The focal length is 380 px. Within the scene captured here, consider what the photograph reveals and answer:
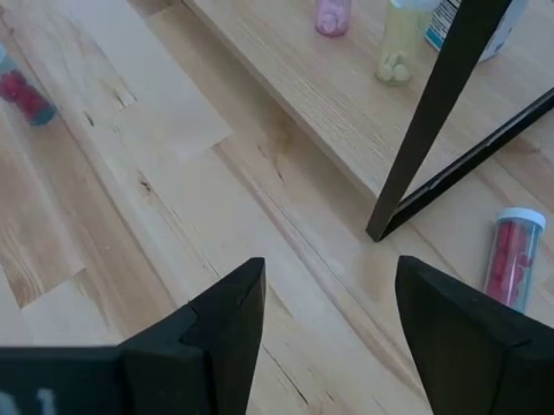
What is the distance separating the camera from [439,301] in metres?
0.076

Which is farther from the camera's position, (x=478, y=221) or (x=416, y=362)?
(x=478, y=221)

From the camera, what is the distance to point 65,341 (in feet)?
0.736

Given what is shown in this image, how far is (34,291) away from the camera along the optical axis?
23.8 centimetres

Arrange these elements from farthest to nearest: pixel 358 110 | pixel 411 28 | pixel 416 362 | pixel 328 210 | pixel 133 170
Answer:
pixel 133 170 → pixel 328 210 → pixel 358 110 → pixel 411 28 → pixel 416 362

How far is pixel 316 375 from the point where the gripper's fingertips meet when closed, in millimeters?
123

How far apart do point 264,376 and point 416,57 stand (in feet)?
0.662

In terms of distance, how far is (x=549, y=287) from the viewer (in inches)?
8.47

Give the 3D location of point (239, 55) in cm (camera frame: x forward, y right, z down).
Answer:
(25.2, -2.5, -10.2)

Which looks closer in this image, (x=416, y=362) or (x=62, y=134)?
(x=416, y=362)

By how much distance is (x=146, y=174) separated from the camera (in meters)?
0.267

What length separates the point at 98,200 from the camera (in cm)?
26.2

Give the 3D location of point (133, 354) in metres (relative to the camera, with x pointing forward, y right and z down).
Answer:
(0.039, -0.015, 0.015)

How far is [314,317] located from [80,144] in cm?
21.0

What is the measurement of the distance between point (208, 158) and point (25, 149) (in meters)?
0.137

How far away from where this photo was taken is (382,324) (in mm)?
215

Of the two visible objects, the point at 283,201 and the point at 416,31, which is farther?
the point at 283,201

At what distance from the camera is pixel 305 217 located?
24.6 cm

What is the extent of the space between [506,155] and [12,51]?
1.322ft

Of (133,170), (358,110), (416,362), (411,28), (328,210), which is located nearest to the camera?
(416,362)

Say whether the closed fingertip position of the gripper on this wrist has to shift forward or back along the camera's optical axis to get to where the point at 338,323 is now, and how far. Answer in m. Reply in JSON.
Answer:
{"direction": "forward", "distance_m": 0.109}

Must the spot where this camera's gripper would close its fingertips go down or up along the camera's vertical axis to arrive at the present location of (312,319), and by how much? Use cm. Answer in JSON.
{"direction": "down", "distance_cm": 4.7}

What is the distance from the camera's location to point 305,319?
8.62 inches

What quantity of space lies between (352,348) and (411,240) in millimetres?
77

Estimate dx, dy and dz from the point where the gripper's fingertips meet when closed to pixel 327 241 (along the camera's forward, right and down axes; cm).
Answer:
(13.0, 1.6, 0.3)

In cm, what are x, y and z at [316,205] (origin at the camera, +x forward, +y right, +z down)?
(24.8, 2.7, -0.1)

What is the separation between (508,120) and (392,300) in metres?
0.127
